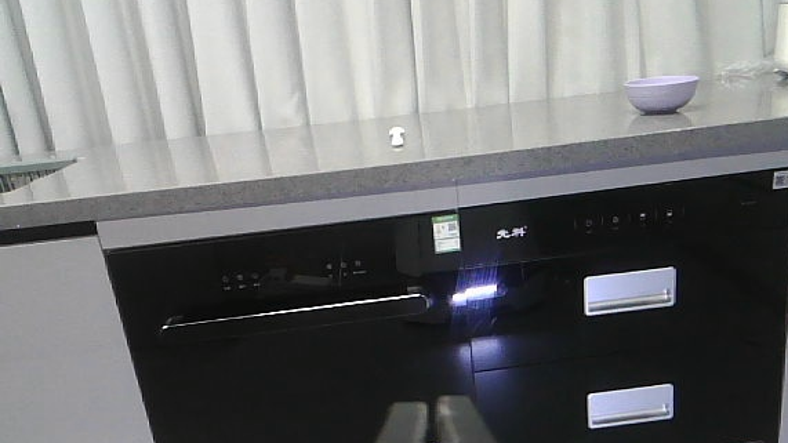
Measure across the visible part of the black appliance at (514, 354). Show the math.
Physical size ≈ 115.7 cm
Opposite edges: (145, 400), (785, 321)
Size in the image = sqrt((785 - 145)^2 + (400 - 321)^2) = 645 px
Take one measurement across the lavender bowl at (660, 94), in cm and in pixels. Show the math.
Physical size ≈ 11.5 cm
Opposite edges: (627, 94), (693, 94)
Size in the image = 693 - 627 = 66 px
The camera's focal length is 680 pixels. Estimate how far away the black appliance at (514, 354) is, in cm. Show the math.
Distance from the camera = focal length * physical size / size in the image = 680 * 115.7 / 645 = 122.0 cm
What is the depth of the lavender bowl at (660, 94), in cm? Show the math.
Distance from the camera = focal length * physical size / size in the image = 680 * 11.5 / 66 = 118.5 cm
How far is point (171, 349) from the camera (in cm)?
117.3
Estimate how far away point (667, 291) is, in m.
1.229
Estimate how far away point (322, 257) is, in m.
1.152
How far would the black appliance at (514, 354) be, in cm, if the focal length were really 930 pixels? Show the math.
Distance from the camera = focal length * physical size / size in the image = 930 * 115.7 / 645 = 166.8 cm
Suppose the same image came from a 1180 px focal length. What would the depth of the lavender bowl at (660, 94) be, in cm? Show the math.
Distance from the camera = focal length * physical size / size in the image = 1180 * 11.5 / 66 = 205.6 cm
